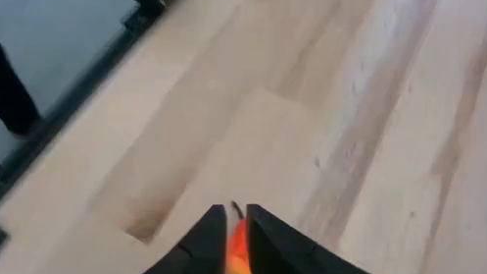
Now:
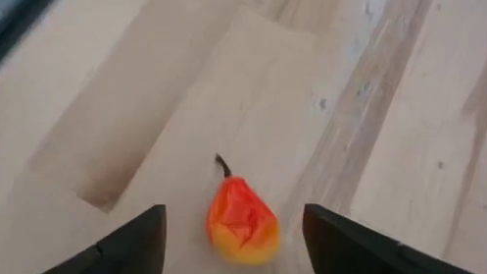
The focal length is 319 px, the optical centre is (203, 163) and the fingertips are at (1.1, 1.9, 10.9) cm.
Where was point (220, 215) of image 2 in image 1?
[236, 249]
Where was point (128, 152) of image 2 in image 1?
[163, 199]
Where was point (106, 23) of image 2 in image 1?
[146, 97]
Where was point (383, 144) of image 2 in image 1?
[366, 196]
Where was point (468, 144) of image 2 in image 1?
[435, 199]
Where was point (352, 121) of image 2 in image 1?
[340, 177]
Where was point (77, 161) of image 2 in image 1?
[124, 205]
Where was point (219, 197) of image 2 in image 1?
[236, 235]
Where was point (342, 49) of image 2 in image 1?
[333, 119]
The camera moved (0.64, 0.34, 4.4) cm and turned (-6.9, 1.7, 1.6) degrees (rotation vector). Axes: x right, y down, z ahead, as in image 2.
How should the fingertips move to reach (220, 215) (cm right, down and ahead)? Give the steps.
Match in image 1: (236, 249)
Lens distortion: small
Corrected for the turn = (236, 249) rotated by (6.9, -1.7, -1.6) degrees = (228, 208)
Parallax in x = 228 - 220 = 8 px, too small to triangulate
Depth by eye: about 12.4 cm
Right of the camera = (x - centre x) * depth / focal length = (220 - 203) * 12.4 / 319 = 0.7 cm
Down from the camera = (y - centre y) * depth / focal length = (215 - 163) * 12.4 / 319 = 2.0 cm
From the fingertips = (right, down, depth) - fingertips = (0.7, 2.0, 12.4) - (1.1, 1.9, 10.9) = (-0.4, 0.1, 1.5) cm
Between the fingers? maybe
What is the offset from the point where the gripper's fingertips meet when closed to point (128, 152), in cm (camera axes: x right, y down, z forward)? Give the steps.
Match in image 1: (163, 199)
Lens distortion: small
Corrected for the turn = (163, 199) rotated by (6.9, -1.7, -1.6) degrees = (154, 162)
Parallax in x = 154 - 128 = 26 px
Pixels from centre = 154 - 203 = -49 px
Depth = (focal length * move right - pixels from centre * move ahead) / parallax = (319 * 0.64 - (-49) * 4.4) / 26 = (204.16 - (-215.6)) / 26 = 419.76 / 26 = 16.1 cm
Right of the camera = (x - centre x) * depth / focal length = (128 - 203) * 16.1 / 319 = -3.8 cm
Down from the camera = (y - centre y) * depth / focal length = (152 - 163) * 16.1 / 319 = -0.6 cm
From the fingertips = (right, down, depth) - fingertips = (-3.8, -0.6, 16.1) - (1.1, 1.9, 10.9) = (-4.9, -2.5, 5.2) cm
Between the fingers? no
